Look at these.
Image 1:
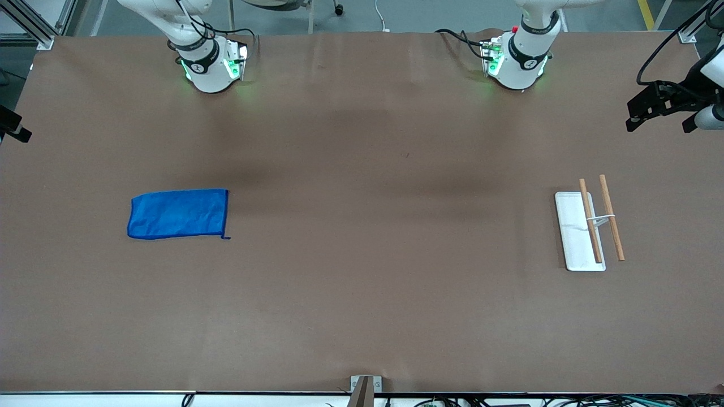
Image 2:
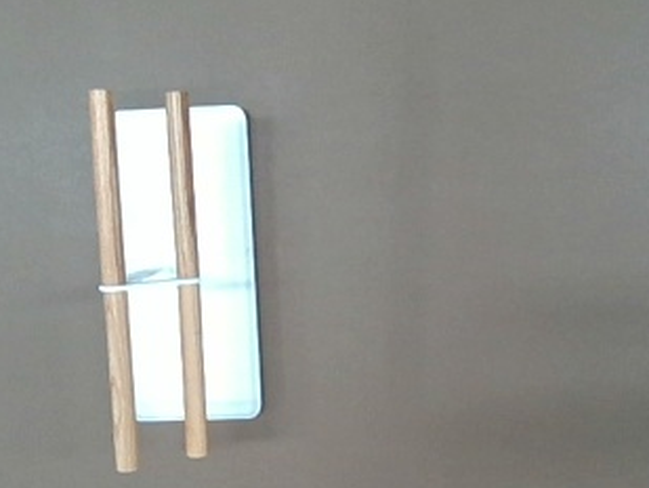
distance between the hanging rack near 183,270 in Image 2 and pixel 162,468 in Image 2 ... 202 mm
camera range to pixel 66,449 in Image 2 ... 653 mm
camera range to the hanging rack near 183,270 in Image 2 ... 540 mm
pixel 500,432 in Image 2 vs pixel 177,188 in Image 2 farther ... pixel 500,432 in Image 2
